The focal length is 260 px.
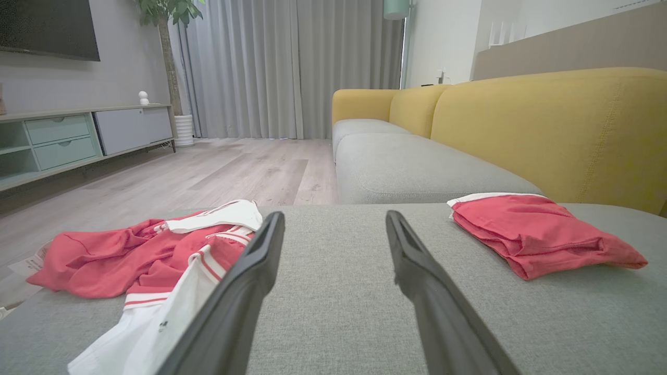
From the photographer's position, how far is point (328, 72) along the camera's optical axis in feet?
11.269

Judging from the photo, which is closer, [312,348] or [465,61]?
[312,348]

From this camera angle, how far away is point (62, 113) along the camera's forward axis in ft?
4.827

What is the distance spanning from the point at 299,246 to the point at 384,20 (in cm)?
381.5

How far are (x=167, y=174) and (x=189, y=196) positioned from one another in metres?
0.596

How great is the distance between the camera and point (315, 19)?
3216 millimetres

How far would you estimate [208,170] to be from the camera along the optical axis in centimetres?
206.7

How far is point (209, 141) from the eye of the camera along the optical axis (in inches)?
131.48

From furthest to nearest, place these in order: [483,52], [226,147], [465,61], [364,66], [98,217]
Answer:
[364,66]
[226,147]
[465,61]
[483,52]
[98,217]

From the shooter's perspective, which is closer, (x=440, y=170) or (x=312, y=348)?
(x=312, y=348)

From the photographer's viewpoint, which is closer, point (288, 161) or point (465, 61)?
point (465, 61)

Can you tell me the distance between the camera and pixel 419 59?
8.956 ft

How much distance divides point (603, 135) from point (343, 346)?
0.845 metres

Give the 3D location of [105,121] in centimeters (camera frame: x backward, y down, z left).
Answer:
(-179.4, -57.1, 166.5)

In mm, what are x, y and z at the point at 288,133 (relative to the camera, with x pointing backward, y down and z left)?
(-3654, -948, 638)

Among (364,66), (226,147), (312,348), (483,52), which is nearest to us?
(312,348)

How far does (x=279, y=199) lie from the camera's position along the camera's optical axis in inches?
59.38

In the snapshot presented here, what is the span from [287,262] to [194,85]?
3.979 m

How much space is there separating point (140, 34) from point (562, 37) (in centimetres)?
353.8

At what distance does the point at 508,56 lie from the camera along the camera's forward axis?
4.555 ft

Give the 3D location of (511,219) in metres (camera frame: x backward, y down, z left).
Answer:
(-0.321, 0.026, -0.228)

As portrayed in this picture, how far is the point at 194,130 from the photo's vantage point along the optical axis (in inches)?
142.32

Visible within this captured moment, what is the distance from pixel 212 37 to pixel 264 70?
76.8 cm
